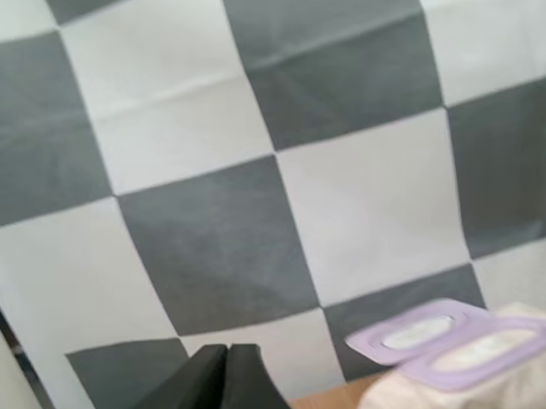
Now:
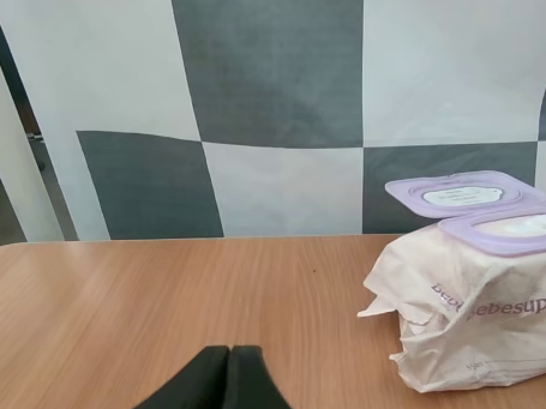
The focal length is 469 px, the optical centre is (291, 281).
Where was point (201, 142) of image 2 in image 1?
[178, 337]
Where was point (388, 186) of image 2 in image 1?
[348, 340]
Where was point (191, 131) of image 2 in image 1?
[167, 330]
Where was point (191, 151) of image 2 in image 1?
[172, 347]
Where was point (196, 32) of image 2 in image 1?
[154, 252]
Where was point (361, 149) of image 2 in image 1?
[321, 309]
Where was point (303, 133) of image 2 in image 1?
[265, 309]
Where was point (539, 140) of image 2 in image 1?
[472, 260]
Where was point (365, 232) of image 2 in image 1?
[347, 380]
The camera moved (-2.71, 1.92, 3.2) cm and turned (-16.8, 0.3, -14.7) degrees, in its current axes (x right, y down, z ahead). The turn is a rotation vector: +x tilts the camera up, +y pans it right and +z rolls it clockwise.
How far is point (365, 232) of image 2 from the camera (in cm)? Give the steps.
Match in image 1: (347, 380)
Lens distortion: small
With the camera's turn undone = (347, 380) rotated by (16.8, -0.3, 14.7) degrees = (334, 253)
Parallax in x = 334 - 365 = -31 px
Pixels from centre = 334 - 291 = 43 px
Depth = (focal length * move right - pixels from centre * move ahead) / parallax = (469 * (-2.71) - 43 * 3.2) / (-31) = (-1270.99 - 137.6) / (-31) = -1408.59 / (-31) = 45.4 cm
